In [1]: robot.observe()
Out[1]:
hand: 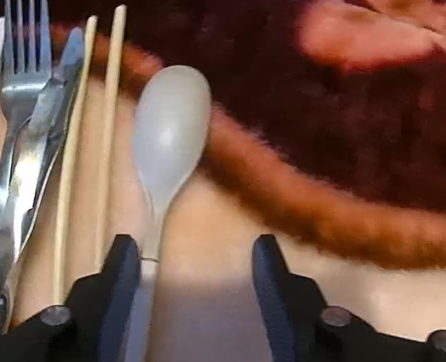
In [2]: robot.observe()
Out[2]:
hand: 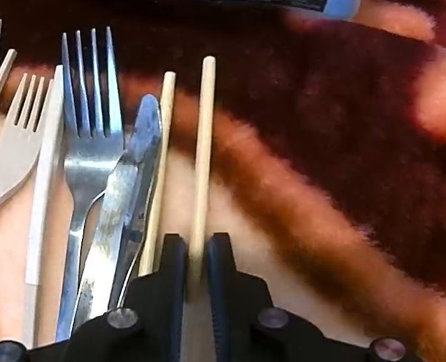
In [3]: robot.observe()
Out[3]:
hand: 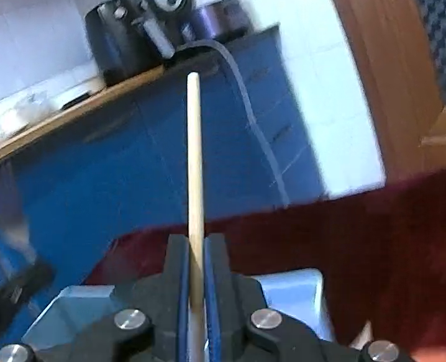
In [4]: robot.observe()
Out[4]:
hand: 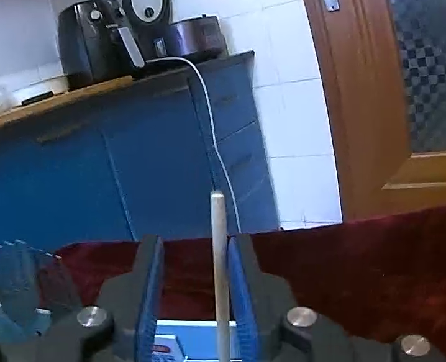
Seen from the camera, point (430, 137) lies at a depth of 120.0 cm.
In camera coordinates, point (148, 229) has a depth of 100.8 cm.
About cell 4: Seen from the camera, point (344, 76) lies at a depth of 126.6 cm.
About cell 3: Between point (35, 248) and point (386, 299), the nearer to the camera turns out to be point (386, 299).
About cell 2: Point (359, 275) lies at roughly 11.6 cm from the camera.
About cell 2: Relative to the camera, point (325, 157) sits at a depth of 12.7 cm.
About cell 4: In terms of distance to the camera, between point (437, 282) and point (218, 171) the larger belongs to point (218, 171).
